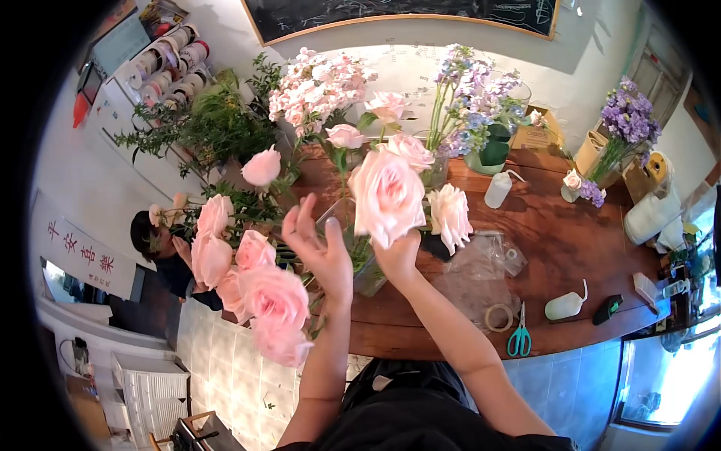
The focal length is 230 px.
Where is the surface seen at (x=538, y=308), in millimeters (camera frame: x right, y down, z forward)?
(520, 236, 612)

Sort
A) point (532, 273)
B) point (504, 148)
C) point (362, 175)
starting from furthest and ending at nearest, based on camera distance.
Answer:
point (504, 148), point (532, 273), point (362, 175)

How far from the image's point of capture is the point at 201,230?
27.5 cm

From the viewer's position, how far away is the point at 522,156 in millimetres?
852

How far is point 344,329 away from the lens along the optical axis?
12.76 inches

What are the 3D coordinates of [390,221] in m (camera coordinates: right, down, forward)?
(0.009, -0.016, 0.237)

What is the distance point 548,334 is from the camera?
544 millimetres

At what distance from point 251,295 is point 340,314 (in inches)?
5.79

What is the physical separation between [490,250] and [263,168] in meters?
0.683

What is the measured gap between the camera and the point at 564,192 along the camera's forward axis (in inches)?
28.84

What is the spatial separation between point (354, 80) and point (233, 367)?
2.166 m

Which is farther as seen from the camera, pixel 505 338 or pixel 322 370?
pixel 505 338

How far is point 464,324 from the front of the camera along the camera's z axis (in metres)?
0.338

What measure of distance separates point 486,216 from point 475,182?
0.174 meters

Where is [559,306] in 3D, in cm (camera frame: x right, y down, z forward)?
(52.1, 20.3, 50.3)

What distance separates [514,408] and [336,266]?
320 mm

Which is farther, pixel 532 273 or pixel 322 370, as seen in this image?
pixel 532 273

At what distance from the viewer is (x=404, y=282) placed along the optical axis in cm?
34.5

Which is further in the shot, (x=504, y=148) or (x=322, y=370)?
(x=504, y=148)

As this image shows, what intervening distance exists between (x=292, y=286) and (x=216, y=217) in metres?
0.188

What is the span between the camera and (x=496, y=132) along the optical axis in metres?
0.665

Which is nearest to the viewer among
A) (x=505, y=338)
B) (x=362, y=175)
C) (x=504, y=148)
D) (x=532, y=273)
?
(x=362, y=175)

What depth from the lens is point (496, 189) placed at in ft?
2.297
